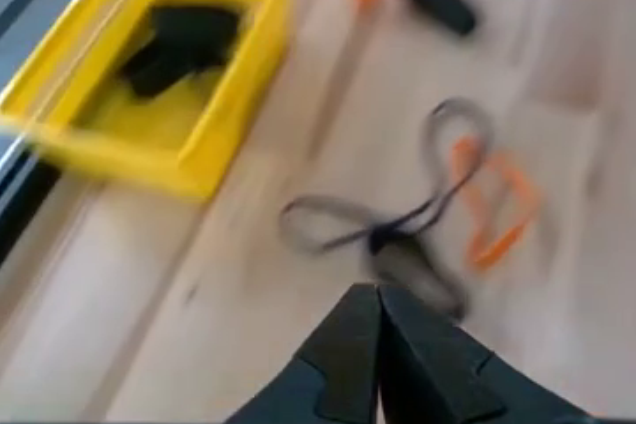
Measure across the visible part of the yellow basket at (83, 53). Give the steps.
True size ≈ 11.4 cm
Edges: (70, 5), (260, 93)
Size in the image = √((260 - 70)² + (93 - 5)²) = 209 px
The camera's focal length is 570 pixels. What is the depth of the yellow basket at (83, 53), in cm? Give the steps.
Depth = focal length × true size / size in the image = 570 × 11.4 / 209 = 31.1 cm
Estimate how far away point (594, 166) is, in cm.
28.4
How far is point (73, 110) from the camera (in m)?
0.32
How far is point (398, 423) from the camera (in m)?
0.09
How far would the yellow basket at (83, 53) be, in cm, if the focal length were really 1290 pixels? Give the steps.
Depth = focal length × true size / size in the image = 1290 × 11.4 / 209 = 70.4 cm
